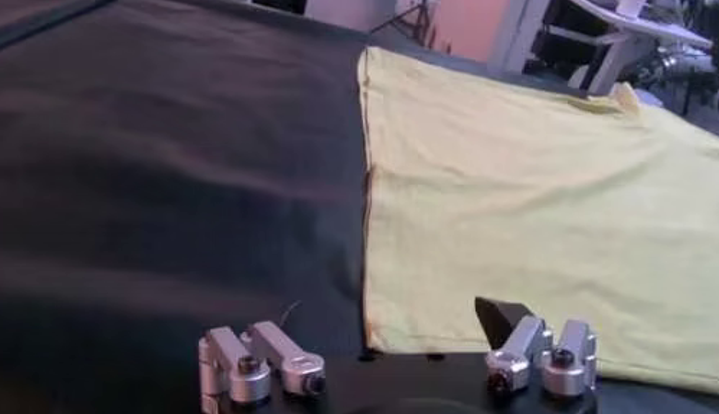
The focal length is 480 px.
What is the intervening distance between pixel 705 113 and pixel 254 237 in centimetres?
431.6

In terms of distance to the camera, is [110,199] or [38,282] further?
[110,199]

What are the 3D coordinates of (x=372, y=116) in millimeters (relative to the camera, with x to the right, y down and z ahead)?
(13, -89, 463)

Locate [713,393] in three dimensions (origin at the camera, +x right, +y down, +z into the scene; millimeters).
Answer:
(210, 110, 273)

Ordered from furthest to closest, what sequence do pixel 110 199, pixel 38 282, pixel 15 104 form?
pixel 15 104, pixel 110 199, pixel 38 282

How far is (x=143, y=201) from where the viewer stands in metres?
0.30

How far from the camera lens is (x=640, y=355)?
281 millimetres

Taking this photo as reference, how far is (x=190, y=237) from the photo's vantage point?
11.23 inches

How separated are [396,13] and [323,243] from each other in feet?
12.69

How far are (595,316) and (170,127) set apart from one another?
1.107 feet

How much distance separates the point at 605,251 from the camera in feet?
1.19

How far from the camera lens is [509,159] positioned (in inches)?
18.00

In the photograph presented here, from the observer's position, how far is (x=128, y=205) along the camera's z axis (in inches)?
11.61

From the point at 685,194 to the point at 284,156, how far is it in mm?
416

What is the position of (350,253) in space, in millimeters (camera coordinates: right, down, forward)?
(-5, 29, 305)

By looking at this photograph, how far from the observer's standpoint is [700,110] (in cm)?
356.3

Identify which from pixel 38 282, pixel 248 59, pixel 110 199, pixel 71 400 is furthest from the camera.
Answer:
pixel 248 59

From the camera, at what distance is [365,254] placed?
308 millimetres

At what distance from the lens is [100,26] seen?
0.49 meters

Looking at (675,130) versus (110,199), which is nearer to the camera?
(110,199)

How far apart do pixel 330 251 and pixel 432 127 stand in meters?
0.22

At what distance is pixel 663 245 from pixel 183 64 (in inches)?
18.55

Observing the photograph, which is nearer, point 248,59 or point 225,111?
point 225,111
